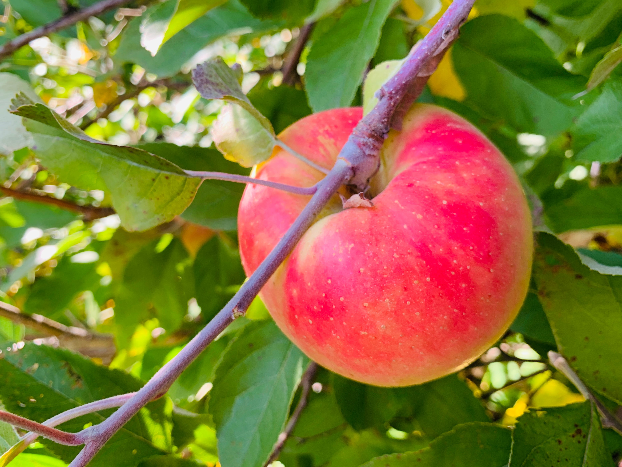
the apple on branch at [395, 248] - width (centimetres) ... 8
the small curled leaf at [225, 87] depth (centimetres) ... 17
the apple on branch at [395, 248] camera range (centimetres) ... 15
